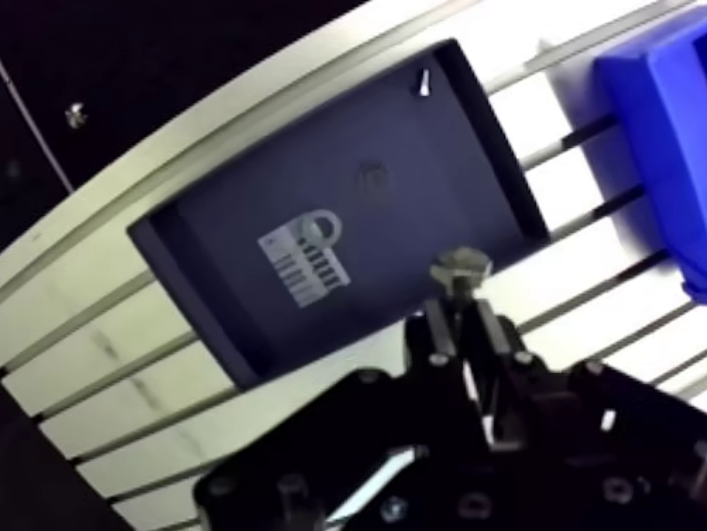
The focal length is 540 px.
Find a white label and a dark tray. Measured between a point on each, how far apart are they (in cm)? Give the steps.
White label: pixel (306, 254), depth ≈ 31.9 cm
Dark tray: pixel (373, 154), depth ≈ 29.7 cm
Offset in the image plane ≈ 6.7 cm
Depth offset = 31.9 − 29.7 = 2.2 cm
Distance = √(offset in the image plane² + depth offset²) = √(6.7² + 2.2²) = 7.1 cm
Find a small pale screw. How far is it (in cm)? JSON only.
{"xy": [425, 81], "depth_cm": 27.8}
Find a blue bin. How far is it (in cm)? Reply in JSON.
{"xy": [648, 126], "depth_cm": 25.1}
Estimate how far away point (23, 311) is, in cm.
34.5
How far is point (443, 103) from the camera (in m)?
0.286
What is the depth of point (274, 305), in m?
0.332
